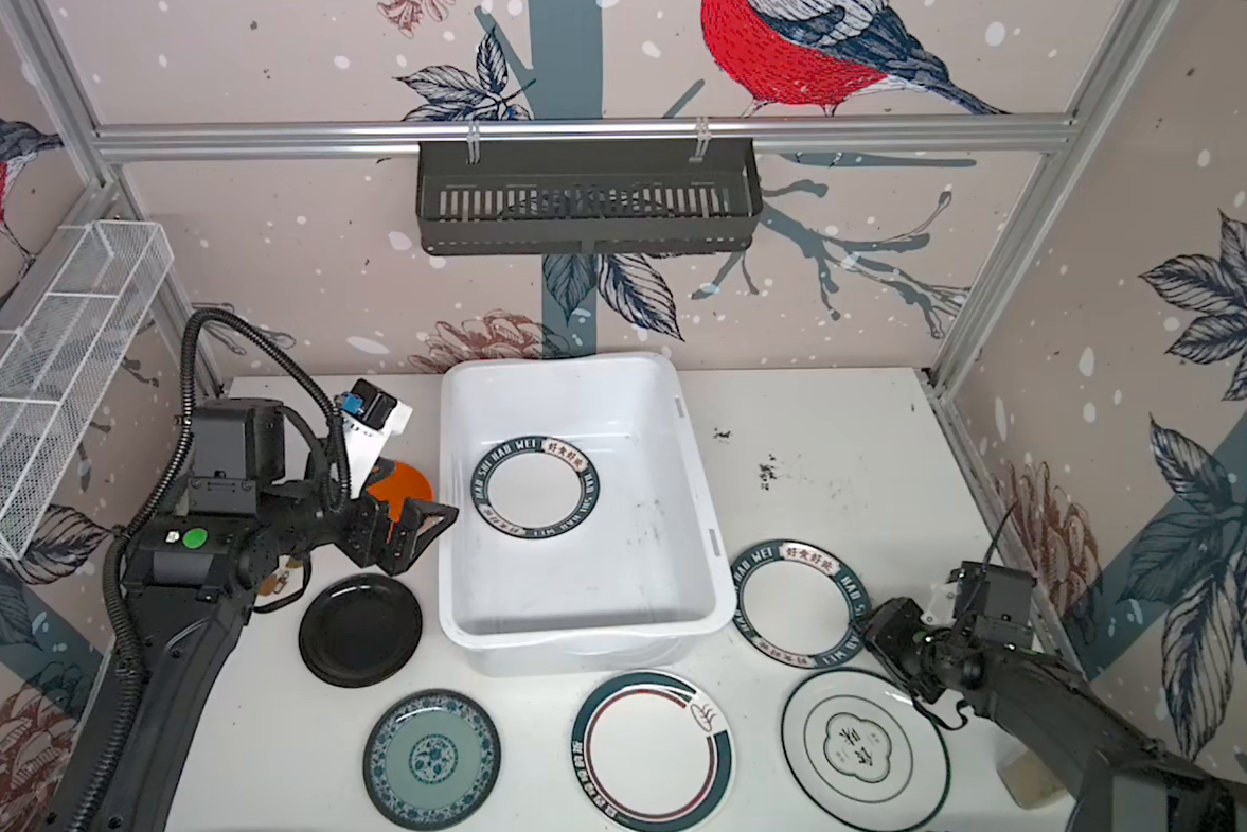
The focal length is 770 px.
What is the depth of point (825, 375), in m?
1.240
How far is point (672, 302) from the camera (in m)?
1.188
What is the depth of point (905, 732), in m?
0.869
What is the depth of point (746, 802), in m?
0.828
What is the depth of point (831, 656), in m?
0.922
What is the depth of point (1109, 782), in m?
0.442
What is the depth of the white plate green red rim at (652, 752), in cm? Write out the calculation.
Actual size: about 18.6 cm
Edges: (593, 811), (711, 692)
Size in the image = sqrt((711 - 593)^2 + (811 - 692)^2) = 168 px
Depth = focal length * actual size / size in the image = 770 * 18.6 / 168 = 85.3 cm
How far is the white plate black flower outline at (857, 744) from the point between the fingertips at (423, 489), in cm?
56.6
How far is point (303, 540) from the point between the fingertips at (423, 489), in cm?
15.0
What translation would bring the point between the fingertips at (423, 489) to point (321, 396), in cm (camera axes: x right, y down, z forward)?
-6.4, -8.1, -11.8
